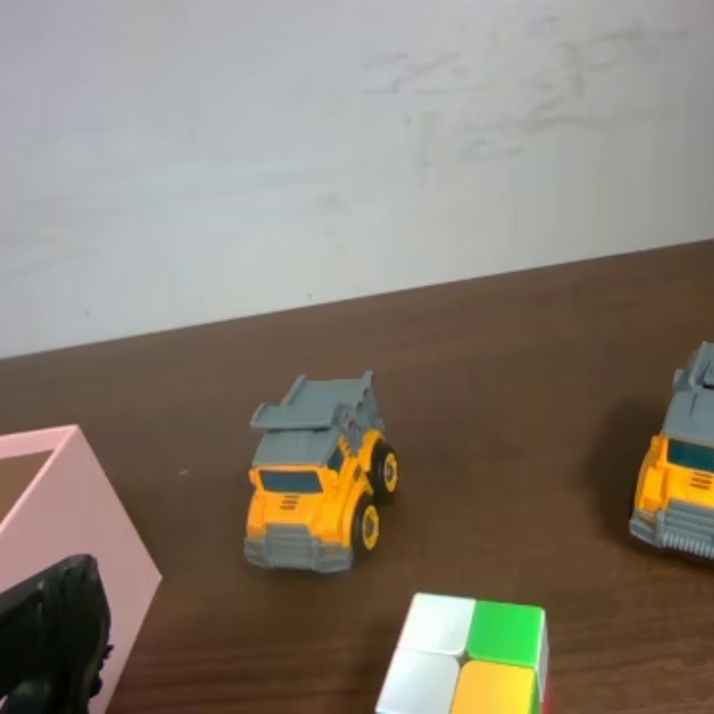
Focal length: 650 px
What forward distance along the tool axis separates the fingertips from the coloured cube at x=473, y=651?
Roughly 8.7 centimetres
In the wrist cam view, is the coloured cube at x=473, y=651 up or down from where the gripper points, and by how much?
Down: 11.3 centimetres
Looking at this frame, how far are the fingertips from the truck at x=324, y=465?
Roughly 21.7 centimetres
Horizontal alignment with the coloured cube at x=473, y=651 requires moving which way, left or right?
Right
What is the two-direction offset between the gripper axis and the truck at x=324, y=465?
Left: 4.5 centimetres, down: 10.4 centimetres
